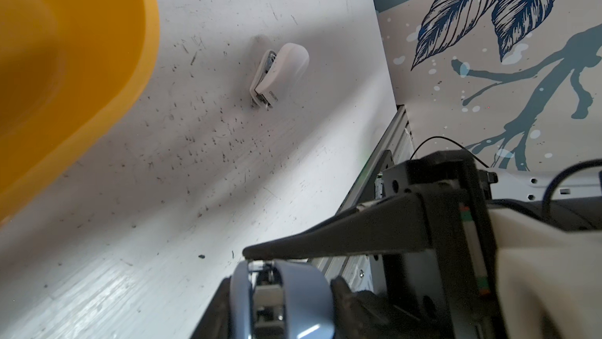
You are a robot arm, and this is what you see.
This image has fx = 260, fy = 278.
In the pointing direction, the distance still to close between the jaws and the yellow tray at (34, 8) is 7.4 centimetres.
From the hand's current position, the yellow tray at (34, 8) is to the left.
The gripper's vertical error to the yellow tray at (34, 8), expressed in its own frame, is 8.3 centimetres up.
